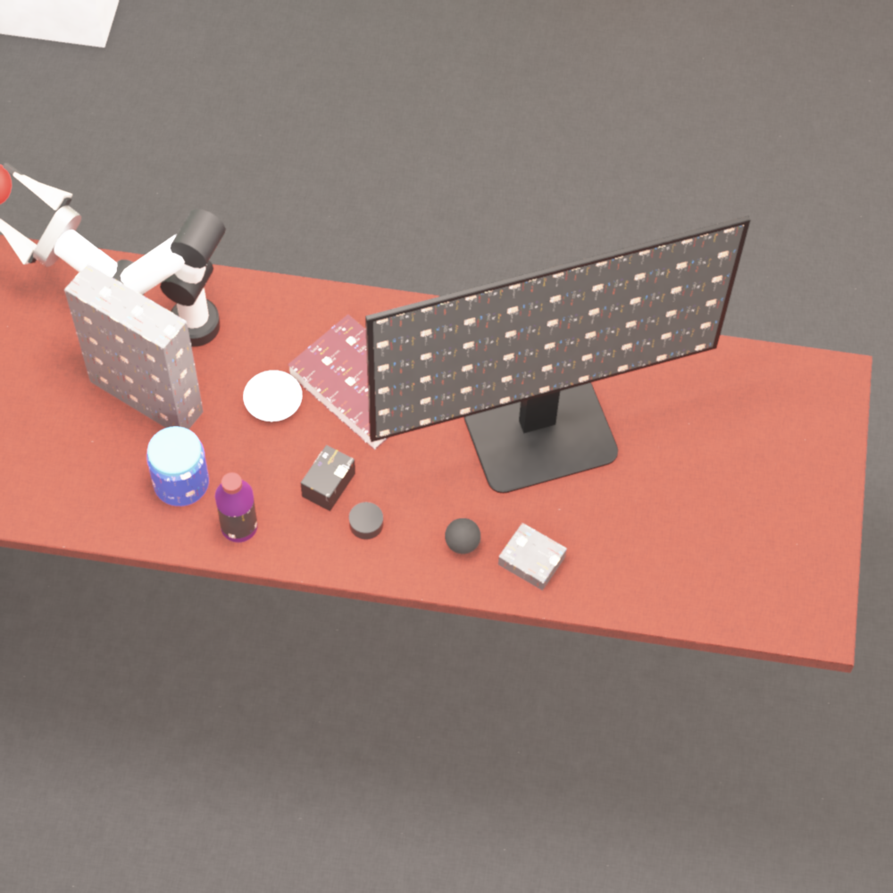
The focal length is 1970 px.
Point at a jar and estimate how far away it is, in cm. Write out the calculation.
Location: (178, 466)
Edge pixels: (168, 427), (187, 504)
Apparent span = √((187 − 168)² + (504 − 427)²) = 79 px
Real span ≈ 12.8 cm
Distance from the camera = focal length × real span ÷ apparent span = 1970 × 12.8 ÷ 79 = 319.2 cm
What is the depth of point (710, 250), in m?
2.84
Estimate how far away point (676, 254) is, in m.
2.82
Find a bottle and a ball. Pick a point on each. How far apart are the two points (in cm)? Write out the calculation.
Bottle: at (236, 508), depth ≈ 298.9 cm
Ball: at (463, 536), depth ≈ 303.7 cm
Difference across the image ≈ 34.7 cm
Depth difference = 303.7 − 298.9 = 4.8 cm
Distance = √(difference across the image² + depth difference²) = √(34.7² + 4.8²) = 35.0 cm
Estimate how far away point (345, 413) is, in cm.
316.3
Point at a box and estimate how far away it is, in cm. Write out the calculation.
Location: (532, 556)
Edge pixels: (508, 542), (555, 570)
Apparent span = √((555 − 508)² + (570 − 542)²) = 55 px
Real span ≈ 8.5 cm
Distance from the camera = focal length × real span ÷ apparent span = 1970 × 8.5 ÷ 55 = 304.5 cm
